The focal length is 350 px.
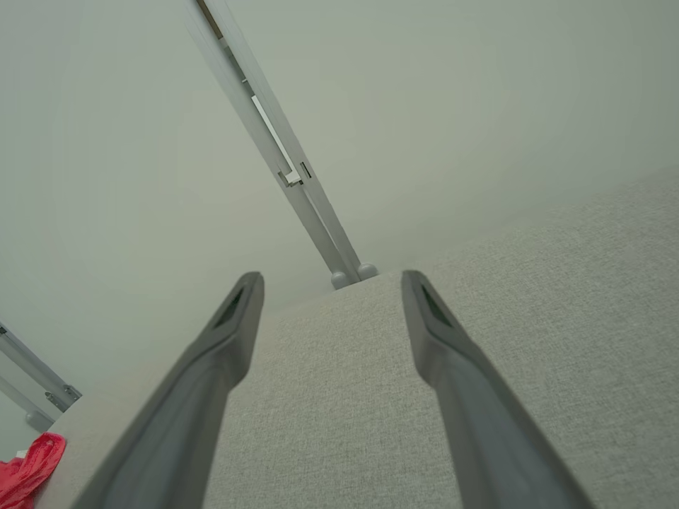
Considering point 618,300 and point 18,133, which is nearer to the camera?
point 618,300

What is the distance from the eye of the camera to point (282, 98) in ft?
2.107

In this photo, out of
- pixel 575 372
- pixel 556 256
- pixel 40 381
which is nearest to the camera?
pixel 575 372

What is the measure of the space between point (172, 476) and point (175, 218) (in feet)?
2.657

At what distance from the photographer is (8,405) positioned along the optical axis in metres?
0.920

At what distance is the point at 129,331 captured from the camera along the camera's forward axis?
0.944 meters

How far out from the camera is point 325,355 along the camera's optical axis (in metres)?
0.371

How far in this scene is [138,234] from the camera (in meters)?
0.800

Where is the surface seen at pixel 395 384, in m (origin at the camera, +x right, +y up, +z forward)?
(0.048, -0.110, 0.299)

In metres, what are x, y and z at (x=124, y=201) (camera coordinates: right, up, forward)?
(-0.488, 0.120, 0.763)

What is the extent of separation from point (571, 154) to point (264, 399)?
26.70 inches

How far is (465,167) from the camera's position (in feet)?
2.238

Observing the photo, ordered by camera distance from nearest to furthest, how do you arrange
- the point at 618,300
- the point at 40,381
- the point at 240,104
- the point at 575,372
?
the point at 575,372 < the point at 618,300 < the point at 240,104 < the point at 40,381

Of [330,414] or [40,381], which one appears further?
[40,381]

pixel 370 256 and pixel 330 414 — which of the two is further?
pixel 370 256

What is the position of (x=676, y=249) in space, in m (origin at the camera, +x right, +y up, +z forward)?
(0.279, 0.004, 0.294)

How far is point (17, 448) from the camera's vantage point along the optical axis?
2.961 feet

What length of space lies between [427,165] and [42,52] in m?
0.780

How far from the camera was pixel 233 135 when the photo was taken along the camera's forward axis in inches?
27.04

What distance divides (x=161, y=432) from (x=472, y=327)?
0.979 ft

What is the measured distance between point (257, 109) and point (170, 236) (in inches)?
14.29

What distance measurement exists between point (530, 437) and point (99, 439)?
55.6 cm

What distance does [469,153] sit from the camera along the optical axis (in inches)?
26.33
